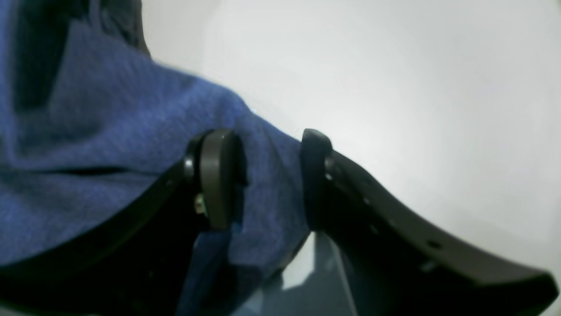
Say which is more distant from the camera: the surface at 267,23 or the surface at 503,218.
surface at 267,23
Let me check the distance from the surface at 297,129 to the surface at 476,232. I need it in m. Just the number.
0.090
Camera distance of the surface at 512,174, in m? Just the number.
0.097
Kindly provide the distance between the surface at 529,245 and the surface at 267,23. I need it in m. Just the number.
0.166
